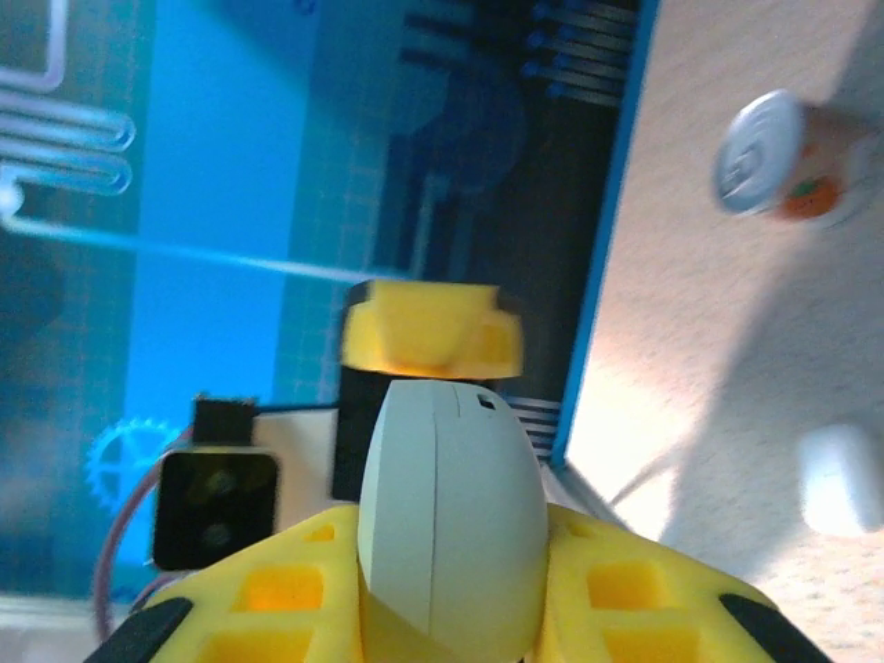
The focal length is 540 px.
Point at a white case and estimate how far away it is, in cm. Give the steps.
Pixel: (841, 477)
Edge pixels: (841, 423), (841, 535)
Span in pixels = 535 - 423 = 112 px
True span ≈ 6.3 cm
Distance = focal length × true span / span in pixels = 540 × 6.3 / 112 = 30.4 cm
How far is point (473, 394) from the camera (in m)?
0.100
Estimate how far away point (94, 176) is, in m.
0.676
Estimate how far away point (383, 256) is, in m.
0.732
